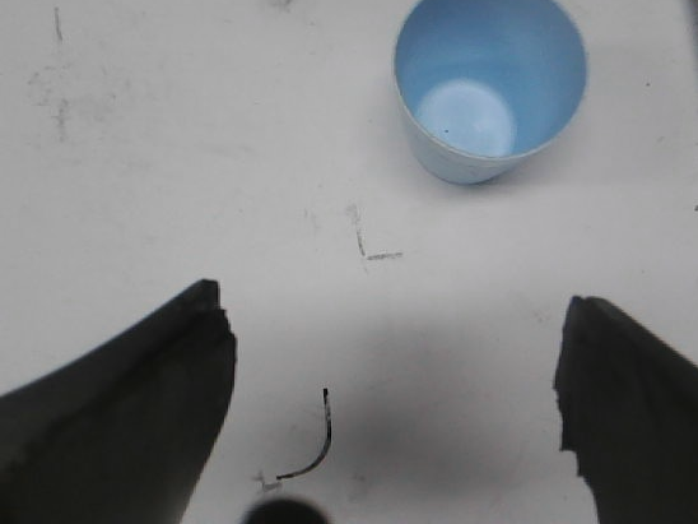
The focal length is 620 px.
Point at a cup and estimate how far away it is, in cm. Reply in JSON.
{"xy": [488, 55], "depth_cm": 29.8}
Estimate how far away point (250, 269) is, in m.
0.29
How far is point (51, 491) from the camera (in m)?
0.07
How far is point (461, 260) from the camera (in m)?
0.30
